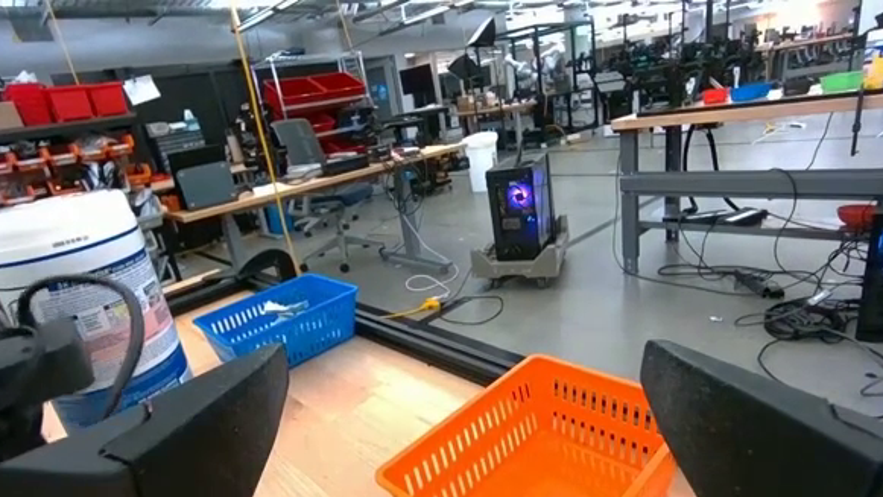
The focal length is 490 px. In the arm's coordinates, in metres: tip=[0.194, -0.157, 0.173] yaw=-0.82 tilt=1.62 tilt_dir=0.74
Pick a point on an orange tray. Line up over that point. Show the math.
Orange tray: pixel (540, 470)
Spot straight below the gripper: below the image
Error right in the image ≈ 0.041 m
Error up in the image ≈ 0.168 m
Image right, in the arm's axes = (cos(yaw), sin(yaw)) = (cos(-0.82), sin(-0.82)) = (0.682, -0.731)
Image up, in the arm's axes = (-sin(yaw), cos(yaw)) = (0.731, 0.682)
Move = error right × image right + error up × image up = 0.041 × (0.682, -0.731) + 0.168 × (0.731, 0.682) = (0.151, 0.085) m
Goal = tip + move = (0.194, -0.157) + (0.151, 0.085) = (0.345, -0.072) m
Length of the move = √(0.151² + 0.085²) = 0.173 m
Lined up before the move (within 0.02 m)? 0.173 ≥ 0.02, so no
